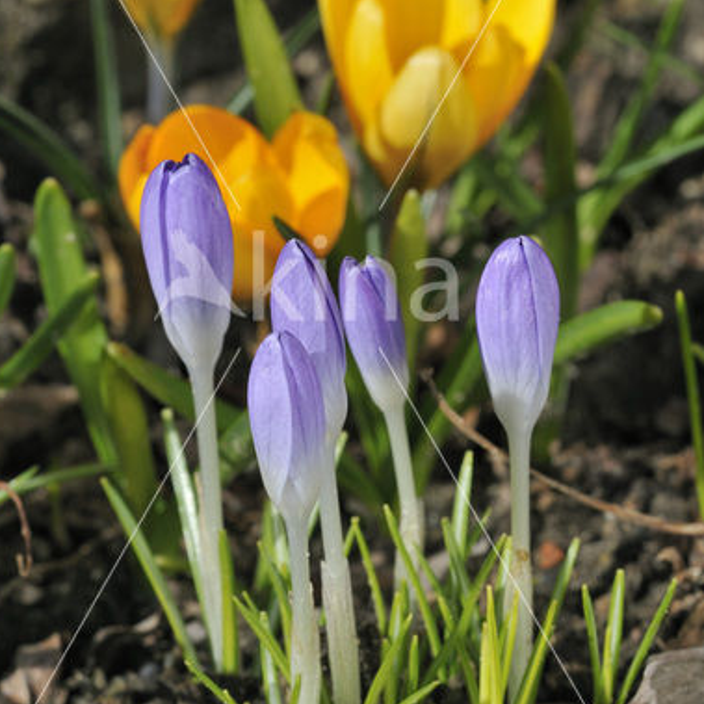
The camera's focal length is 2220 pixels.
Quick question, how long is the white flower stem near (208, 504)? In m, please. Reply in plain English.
I'd say 0.054 metres.
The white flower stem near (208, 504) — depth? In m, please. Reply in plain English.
0.400 metres or so.
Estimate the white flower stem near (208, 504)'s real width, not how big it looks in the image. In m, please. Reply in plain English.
Maybe 0.003 metres.
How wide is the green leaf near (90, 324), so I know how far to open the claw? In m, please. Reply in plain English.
Somewhere near 0.010 metres.
